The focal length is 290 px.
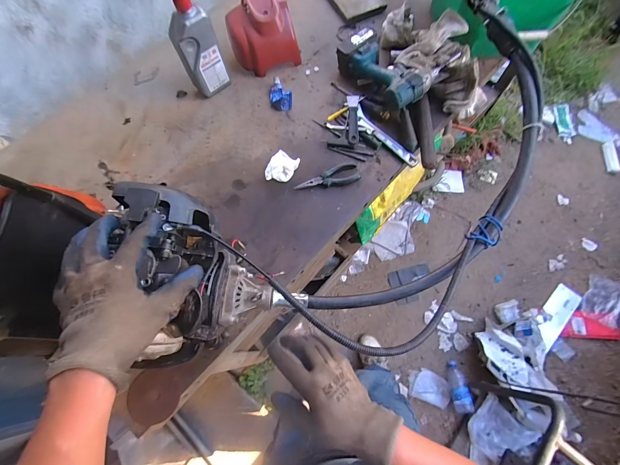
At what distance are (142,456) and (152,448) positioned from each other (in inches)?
1.36

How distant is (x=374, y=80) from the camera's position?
2.569ft

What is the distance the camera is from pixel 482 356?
1.215 meters

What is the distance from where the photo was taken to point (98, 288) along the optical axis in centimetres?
27.6

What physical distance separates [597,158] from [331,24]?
1939mm

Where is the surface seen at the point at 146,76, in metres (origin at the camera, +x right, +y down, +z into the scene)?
(-0.483, -0.459, 0.862)

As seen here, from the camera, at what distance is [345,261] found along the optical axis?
1111 mm

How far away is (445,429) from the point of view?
1200mm

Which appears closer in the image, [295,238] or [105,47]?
[295,238]

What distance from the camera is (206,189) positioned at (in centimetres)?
70.3

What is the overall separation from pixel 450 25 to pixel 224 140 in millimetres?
645

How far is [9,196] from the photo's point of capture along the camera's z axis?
1.303ft

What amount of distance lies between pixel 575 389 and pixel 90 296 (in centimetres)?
170.3

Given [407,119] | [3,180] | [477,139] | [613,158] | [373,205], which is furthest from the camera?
[613,158]

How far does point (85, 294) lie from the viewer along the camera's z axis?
0.277 metres

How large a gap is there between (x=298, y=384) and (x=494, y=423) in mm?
1280

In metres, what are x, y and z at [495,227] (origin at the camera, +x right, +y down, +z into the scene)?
(0.295, -0.008, 0.465)

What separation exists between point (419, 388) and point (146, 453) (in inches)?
42.67

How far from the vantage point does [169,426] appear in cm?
109.6

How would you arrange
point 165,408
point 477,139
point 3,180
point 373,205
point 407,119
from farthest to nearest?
point 477,139
point 373,205
point 407,119
point 165,408
point 3,180

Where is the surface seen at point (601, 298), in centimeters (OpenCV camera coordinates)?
(137.3, 31.0, 138.0)

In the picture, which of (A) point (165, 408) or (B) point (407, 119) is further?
(B) point (407, 119)

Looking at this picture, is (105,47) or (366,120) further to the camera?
(105,47)
